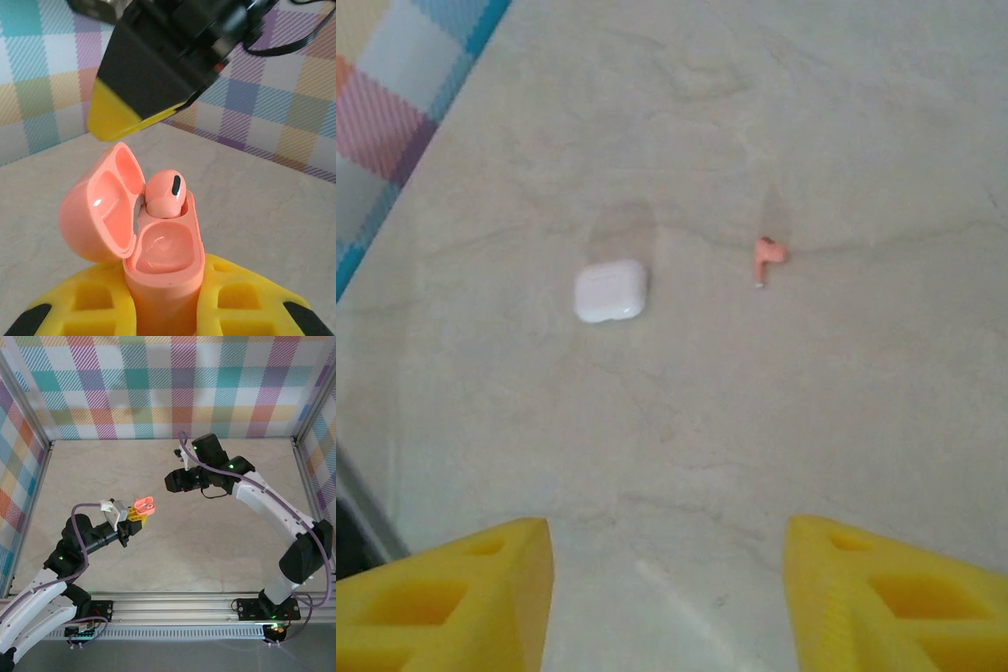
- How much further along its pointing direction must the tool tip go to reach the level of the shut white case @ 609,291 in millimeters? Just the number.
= 307
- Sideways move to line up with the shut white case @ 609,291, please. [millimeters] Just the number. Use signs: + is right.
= -37
